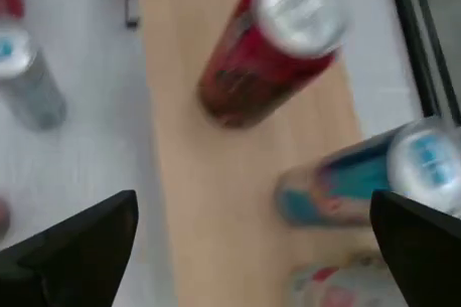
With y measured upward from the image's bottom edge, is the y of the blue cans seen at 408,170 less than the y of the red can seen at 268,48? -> yes
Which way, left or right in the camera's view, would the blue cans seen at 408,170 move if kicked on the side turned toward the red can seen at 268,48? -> right
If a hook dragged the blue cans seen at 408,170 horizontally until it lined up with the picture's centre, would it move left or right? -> left
